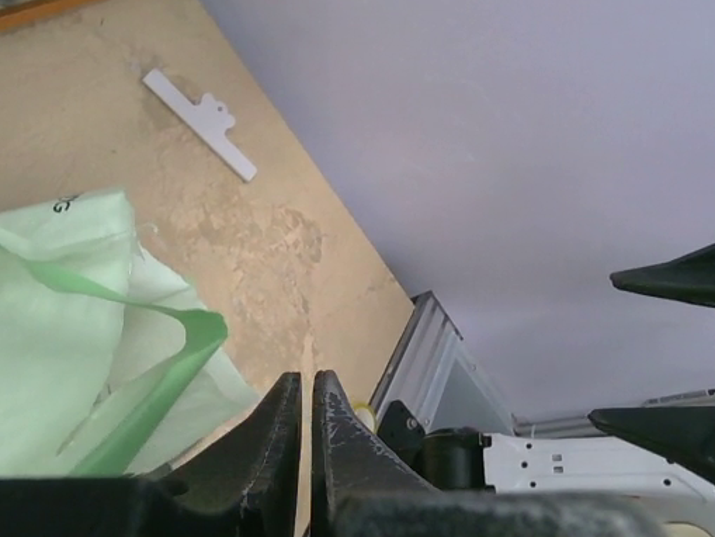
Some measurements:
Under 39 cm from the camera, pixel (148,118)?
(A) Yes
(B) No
B
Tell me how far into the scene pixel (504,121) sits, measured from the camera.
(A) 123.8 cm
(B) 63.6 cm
B
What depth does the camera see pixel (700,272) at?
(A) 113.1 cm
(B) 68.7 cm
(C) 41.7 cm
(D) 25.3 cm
D
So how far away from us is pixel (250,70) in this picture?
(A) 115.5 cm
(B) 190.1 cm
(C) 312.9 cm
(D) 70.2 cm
D
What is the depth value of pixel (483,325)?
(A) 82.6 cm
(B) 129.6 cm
A
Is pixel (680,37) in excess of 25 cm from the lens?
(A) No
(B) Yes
B
